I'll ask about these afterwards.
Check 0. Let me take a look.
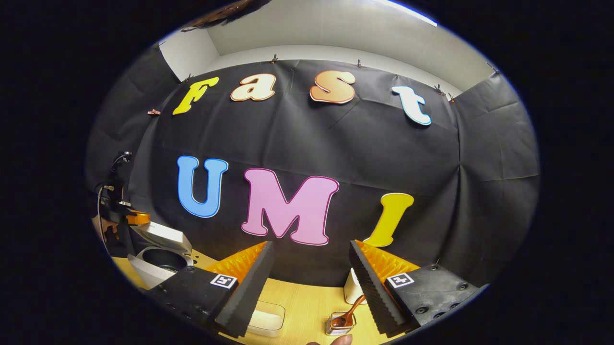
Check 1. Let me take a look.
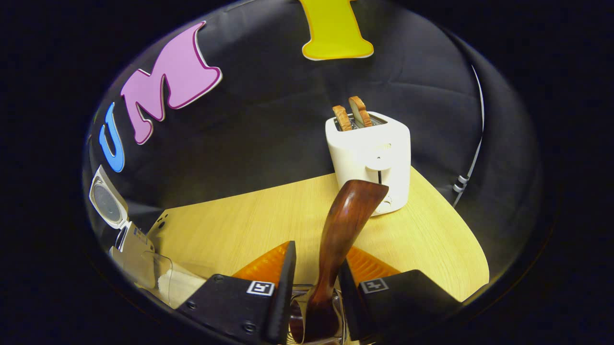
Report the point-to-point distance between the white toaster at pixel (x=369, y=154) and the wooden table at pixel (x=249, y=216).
It's about 32.3 centimeters.
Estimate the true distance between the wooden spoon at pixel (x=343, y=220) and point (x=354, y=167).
My estimate is 11.4 centimeters.
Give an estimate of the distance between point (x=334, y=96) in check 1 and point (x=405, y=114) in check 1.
They're about 19.1 centimeters apart.
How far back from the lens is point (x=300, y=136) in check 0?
Roughly 55.6 centimeters.
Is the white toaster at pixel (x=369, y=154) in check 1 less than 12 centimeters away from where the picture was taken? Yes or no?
no
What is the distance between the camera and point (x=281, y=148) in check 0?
Close to 55.0 centimeters.
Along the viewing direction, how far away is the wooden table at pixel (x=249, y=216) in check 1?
36.0 centimeters from the camera.
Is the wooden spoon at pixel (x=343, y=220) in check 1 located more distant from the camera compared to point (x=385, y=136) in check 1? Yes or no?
no
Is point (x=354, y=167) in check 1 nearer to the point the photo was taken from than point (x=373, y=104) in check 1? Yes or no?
yes
